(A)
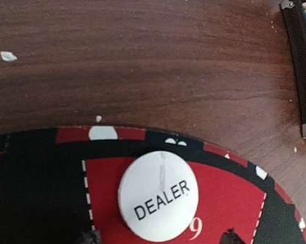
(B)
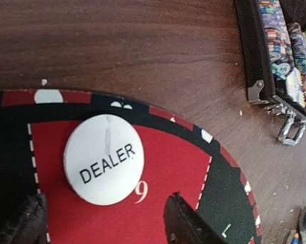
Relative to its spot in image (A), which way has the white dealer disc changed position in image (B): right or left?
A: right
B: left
B
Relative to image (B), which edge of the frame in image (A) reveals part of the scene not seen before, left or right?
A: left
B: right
A
